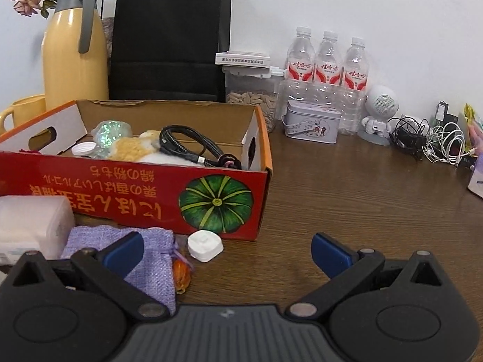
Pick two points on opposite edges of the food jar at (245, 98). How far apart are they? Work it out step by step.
Real size ~ 9.8 cm
Edge pixels: (226, 98), (277, 99)
Size in the image = sqrt((277 - 226)**2 + (99 - 98)**2) = 51 px
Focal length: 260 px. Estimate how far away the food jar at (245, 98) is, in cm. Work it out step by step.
Depth = focal length * real size / size in the image = 260 * 9.8 / 51 = 50.0 cm
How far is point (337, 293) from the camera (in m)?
0.063
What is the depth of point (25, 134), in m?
0.277
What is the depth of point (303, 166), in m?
0.375
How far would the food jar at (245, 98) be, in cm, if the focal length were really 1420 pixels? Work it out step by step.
Depth = focal length * real size / size in the image = 1420 * 9.8 / 51 = 272.9 cm
